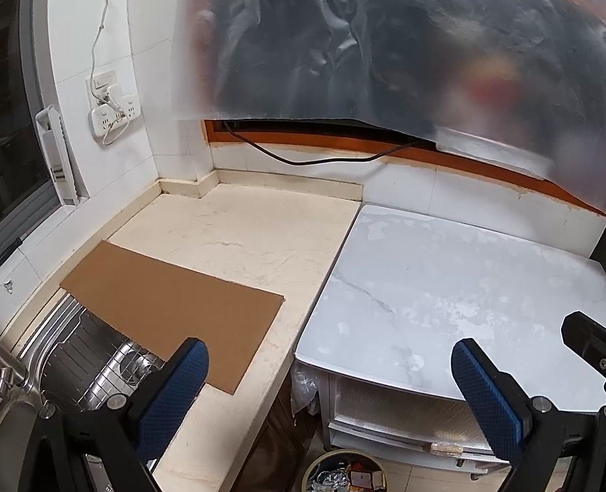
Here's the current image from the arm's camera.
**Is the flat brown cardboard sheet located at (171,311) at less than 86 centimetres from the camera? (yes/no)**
Yes.

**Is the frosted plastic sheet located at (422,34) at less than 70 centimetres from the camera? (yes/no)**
Yes.

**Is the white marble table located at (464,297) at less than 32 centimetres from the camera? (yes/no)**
No.

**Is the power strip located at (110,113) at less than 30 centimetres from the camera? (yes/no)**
No.

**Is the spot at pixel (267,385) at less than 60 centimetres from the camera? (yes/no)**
Yes.

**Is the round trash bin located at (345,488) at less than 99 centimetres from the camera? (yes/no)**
Yes.

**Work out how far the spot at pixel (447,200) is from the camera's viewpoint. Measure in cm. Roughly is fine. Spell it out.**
Fifty-five centimetres.

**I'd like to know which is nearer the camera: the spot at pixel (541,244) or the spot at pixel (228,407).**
The spot at pixel (228,407).

